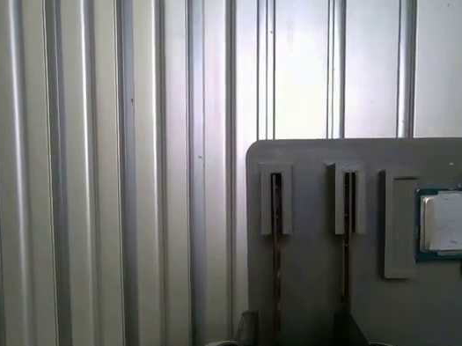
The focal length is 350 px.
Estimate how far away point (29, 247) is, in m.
0.20
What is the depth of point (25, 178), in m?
0.20
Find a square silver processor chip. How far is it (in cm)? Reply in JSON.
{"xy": [451, 213], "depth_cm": 17.8}
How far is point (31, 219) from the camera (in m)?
0.20
